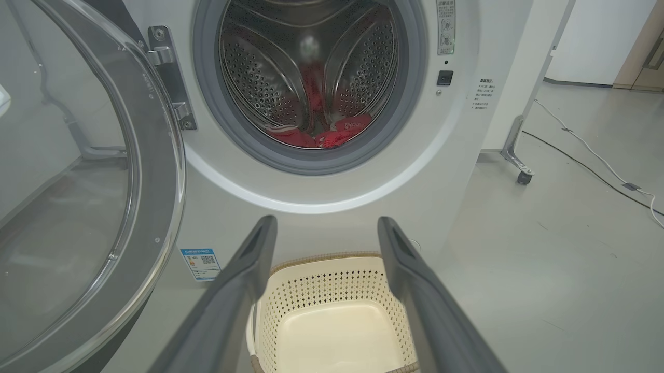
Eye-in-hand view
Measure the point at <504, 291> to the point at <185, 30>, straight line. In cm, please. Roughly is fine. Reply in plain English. The distance is about 80 centimeters.
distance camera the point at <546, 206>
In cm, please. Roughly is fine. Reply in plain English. The point at <546, 206> sits about 89 centimeters away.
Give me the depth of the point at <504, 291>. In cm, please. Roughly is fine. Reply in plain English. 60 centimeters from the camera.
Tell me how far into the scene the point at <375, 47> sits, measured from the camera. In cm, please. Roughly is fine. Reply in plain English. 61 centimeters.
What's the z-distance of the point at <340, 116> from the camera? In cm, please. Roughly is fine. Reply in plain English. Estimated at 72 centimeters.
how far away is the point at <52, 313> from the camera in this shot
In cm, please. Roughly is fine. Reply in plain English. 20 centimeters.
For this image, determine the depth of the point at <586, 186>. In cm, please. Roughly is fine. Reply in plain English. Somewhere near 100 centimeters.
